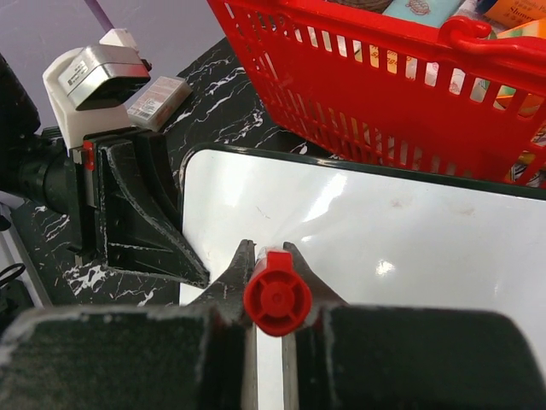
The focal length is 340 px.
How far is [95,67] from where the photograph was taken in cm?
20.0

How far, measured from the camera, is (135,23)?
0.58 m

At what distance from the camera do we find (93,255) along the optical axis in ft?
0.83

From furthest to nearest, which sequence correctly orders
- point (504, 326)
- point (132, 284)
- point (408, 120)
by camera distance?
point (132, 284), point (408, 120), point (504, 326)

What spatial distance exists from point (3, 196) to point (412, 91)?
0.67m

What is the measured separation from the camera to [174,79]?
1.975 ft

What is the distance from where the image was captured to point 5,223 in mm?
277

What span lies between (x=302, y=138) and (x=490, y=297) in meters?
0.36

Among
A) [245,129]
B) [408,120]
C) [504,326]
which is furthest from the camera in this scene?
[245,129]

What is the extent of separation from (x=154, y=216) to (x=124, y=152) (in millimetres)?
49

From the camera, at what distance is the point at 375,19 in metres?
0.22

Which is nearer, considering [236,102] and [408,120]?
[408,120]

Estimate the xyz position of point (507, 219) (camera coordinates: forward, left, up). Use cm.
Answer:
(16.8, -11.7, -0.5)

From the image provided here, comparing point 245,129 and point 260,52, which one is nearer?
point 260,52

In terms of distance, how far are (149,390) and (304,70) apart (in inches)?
13.44

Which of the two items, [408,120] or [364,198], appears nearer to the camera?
[364,198]

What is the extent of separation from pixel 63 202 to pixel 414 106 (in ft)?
0.94

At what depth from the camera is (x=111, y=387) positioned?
0.135 feet

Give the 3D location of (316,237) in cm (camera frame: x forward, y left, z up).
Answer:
(20.8, -2.5, -1.8)

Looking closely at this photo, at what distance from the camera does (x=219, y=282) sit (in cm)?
10.3

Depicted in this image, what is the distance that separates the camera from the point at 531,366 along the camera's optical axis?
42 millimetres

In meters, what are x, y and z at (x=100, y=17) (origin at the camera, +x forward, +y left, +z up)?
(0.235, 0.125, 0.136)

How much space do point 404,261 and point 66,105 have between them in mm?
232
